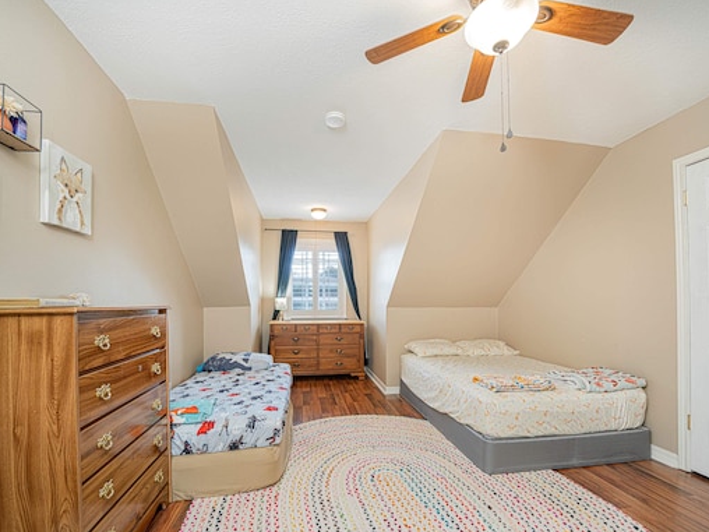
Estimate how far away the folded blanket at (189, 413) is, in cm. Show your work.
Opposite edges: (169, 413), (213, 410)
Physical size ≈ 27.6 cm
Size in pixels = √((213 − 169)² + (413 − 410)²) = 44 px
Focal length ≈ 310 px
Distance = focal length × physical size / size in pixels = 310 × 27.6 / 44 = 194.5 cm
